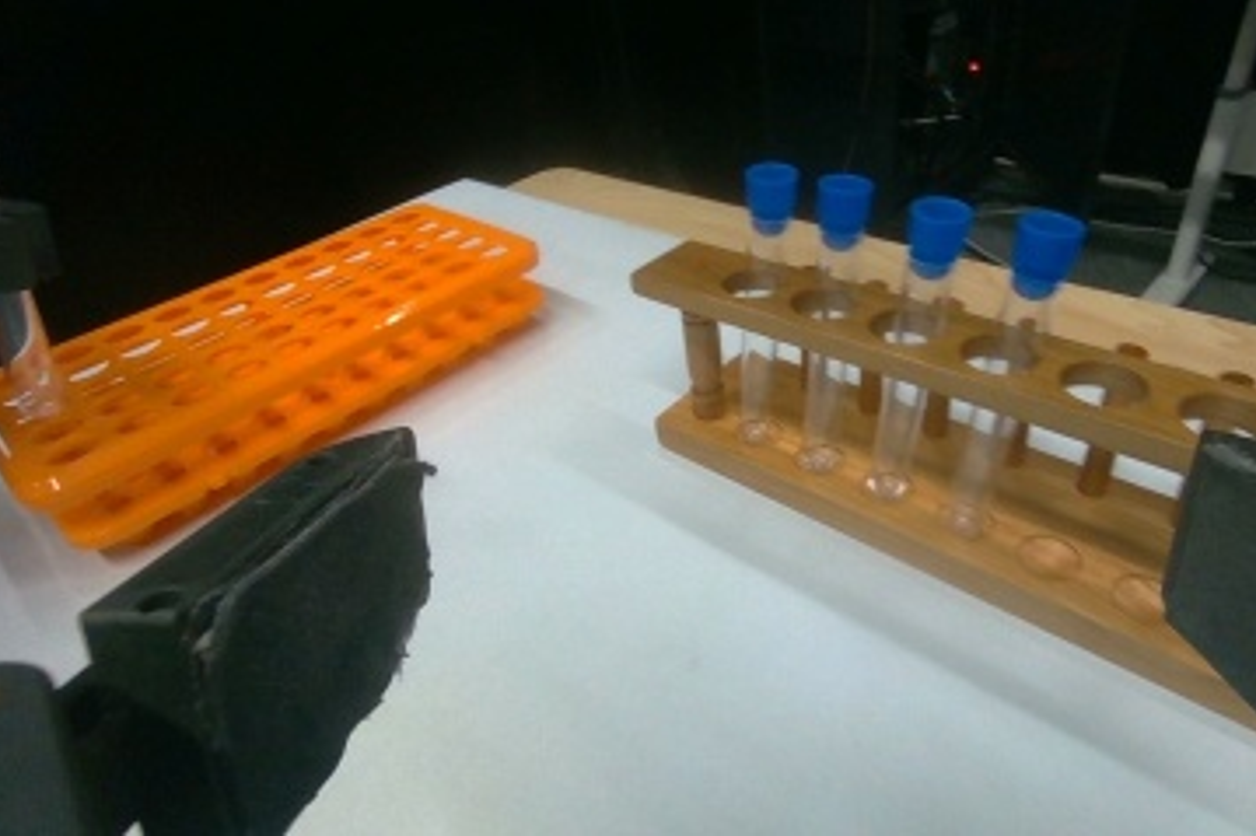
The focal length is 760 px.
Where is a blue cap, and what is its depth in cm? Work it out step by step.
Position in the image: (1047, 232)
Edge pixels: (1028, 298), (1056, 215)
Apparent span = √((1056 − 1028)² + (298 − 215)²) = 88 px
True span ≈ 2.2 cm
Distance from the camera = focal length × true span / apparent span = 760 × 2.2 / 88 = 19.0 cm
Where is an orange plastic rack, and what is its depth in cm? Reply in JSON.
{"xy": [225, 379], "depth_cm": 32.5}
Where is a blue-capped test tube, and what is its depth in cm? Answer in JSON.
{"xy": [942, 215], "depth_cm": 21.5}
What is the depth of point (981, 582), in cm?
25.3
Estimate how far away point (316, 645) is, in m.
0.068
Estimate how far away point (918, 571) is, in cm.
26.8
